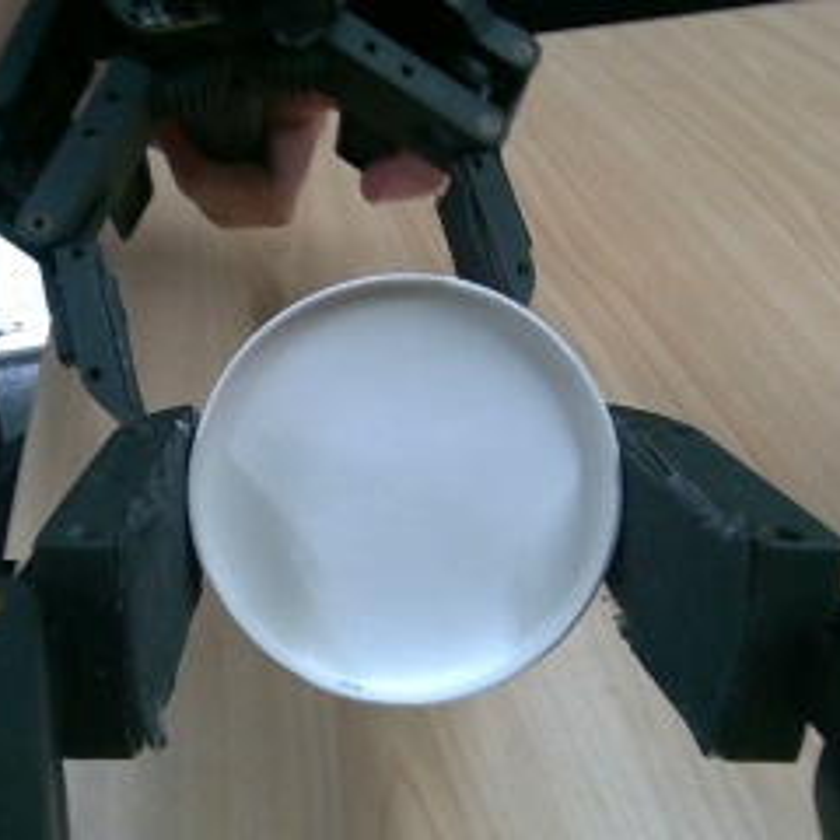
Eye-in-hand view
The white paper cup at (407, 467) width? Report lengths in m. A rough figure will do. Reply in plain English.
=> I'd say 0.05 m.
Camera distance of the white paper cup at (407, 467)? Report lengths in m. A rough figure will do. Reply in plain English.
=> Its depth is about 0.09 m.
